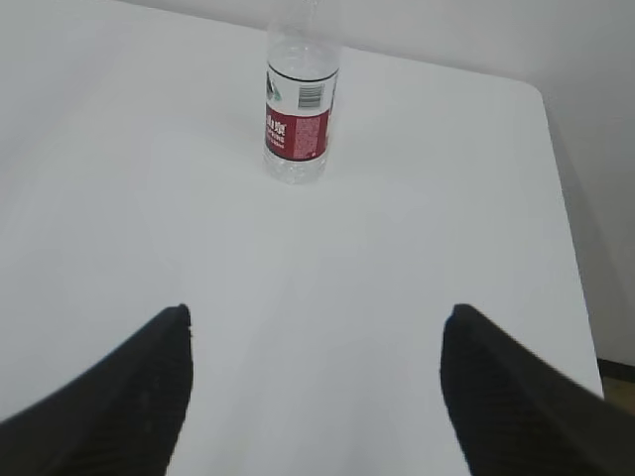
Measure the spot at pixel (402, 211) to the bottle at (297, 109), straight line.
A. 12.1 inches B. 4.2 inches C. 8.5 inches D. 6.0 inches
D. 6.0 inches
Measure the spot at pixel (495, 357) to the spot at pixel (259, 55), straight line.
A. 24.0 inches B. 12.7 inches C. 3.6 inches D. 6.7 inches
A. 24.0 inches
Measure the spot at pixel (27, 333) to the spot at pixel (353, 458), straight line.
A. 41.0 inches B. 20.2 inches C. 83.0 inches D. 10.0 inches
D. 10.0 inches
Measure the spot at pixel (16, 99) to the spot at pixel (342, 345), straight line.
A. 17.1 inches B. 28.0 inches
A. 17.1 inches
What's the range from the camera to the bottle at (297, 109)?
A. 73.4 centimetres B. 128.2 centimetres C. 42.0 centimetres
C. 42.0 centimetres
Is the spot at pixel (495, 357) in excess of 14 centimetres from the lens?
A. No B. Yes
A. No
